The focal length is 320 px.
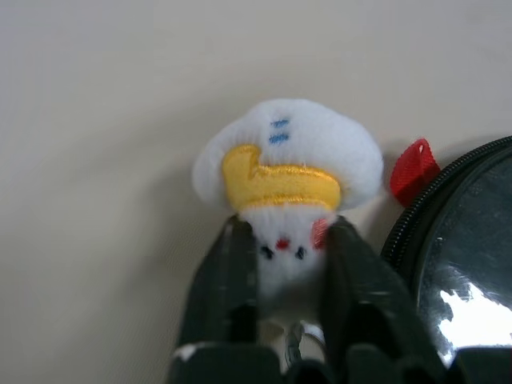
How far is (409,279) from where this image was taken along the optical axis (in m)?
0.107

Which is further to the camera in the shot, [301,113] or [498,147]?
[498,147]

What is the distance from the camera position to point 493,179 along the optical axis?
0.398 ft

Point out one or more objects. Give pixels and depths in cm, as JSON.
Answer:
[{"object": "small plush charm", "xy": [286, 168], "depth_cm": 8.3}]

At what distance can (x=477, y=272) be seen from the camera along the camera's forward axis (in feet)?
0.357

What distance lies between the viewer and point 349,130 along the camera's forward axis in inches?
3.55

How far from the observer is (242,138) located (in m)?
0.090

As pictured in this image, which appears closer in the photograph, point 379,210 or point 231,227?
point 231,227

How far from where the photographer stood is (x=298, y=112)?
9.1 cm

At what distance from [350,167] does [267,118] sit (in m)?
0.027

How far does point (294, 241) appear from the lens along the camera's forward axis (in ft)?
0.254

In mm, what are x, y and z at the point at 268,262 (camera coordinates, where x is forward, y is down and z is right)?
(78, 17, 3)

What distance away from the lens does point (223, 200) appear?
0.318ft

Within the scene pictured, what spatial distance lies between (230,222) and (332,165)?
3.2 cm

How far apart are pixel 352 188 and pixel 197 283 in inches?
2.00

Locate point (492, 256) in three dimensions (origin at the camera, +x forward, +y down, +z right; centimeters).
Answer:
(11.1, 2.2, 8.4)
